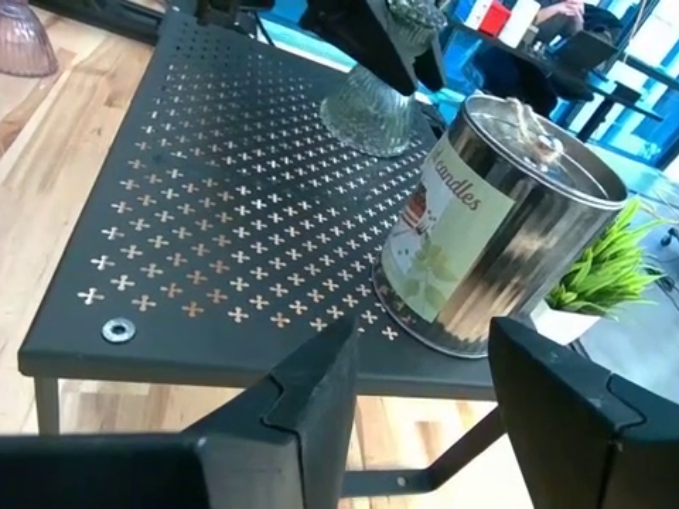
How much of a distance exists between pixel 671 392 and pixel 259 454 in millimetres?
2485

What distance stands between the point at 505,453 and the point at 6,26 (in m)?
0.581

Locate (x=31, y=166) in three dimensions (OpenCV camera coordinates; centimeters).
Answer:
(-24.4, -7.1, 39.0)

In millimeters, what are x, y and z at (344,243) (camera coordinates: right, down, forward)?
(3, -5, 235)

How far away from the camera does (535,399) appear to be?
0.255ft

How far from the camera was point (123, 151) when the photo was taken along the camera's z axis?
22.3 centimetres

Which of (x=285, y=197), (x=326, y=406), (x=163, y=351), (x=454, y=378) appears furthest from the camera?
(x=285, y=197)

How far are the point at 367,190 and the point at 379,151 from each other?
0.055m

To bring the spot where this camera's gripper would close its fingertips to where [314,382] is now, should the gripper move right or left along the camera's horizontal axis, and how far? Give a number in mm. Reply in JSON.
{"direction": "left", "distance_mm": 26}

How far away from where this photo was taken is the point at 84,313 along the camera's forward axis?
157 millimetres

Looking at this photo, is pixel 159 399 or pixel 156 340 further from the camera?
pixel 159 399

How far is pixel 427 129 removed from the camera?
1.278 feet

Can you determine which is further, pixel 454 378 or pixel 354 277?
pixel 354 277

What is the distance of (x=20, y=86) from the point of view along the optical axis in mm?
459

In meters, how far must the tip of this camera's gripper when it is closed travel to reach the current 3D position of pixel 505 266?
0.075

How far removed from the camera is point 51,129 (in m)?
0.430

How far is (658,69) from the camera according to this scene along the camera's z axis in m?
3.449

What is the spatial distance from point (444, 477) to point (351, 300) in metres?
0.163

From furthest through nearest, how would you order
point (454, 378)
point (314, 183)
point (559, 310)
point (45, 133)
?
1. point (45, 133)
2. point (559, 310)
3. point (314, 183)
4. point (454, 378)

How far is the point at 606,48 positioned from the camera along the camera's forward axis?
2.336 metres

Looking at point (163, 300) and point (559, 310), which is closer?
point (163, 300)

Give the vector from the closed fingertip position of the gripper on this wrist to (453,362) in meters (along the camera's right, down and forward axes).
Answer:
(0.028, 0.029, 0.091)

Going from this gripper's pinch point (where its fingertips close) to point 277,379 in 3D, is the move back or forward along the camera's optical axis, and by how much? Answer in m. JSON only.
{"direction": "back", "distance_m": 0.034}

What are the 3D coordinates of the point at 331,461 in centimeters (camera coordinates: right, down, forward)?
(-0.1, 3.5, 7.7)

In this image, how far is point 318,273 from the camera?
0.696 ft

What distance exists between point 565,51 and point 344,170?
263.9 centimetres

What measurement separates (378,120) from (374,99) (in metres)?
0.018
